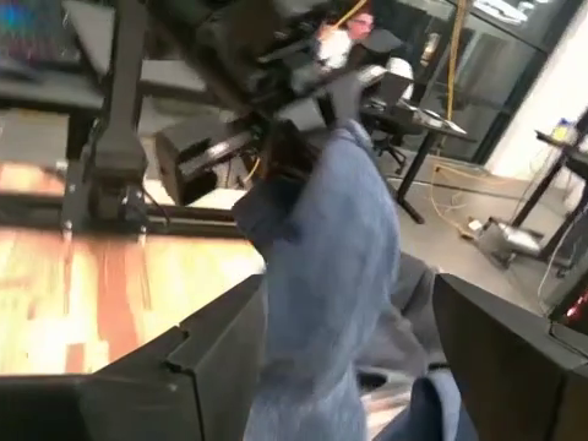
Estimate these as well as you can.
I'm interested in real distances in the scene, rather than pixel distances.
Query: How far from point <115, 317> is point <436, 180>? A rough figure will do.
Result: 414 cm
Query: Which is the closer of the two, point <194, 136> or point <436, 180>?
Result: point <194, 136>
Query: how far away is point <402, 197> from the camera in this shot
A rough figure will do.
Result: 355 cm
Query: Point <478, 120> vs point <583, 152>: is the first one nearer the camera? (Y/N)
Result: N
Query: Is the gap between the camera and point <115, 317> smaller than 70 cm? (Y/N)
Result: Y
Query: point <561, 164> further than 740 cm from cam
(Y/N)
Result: N
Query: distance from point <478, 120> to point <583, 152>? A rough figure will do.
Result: 217 cm
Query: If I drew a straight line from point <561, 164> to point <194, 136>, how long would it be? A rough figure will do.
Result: 372 cm
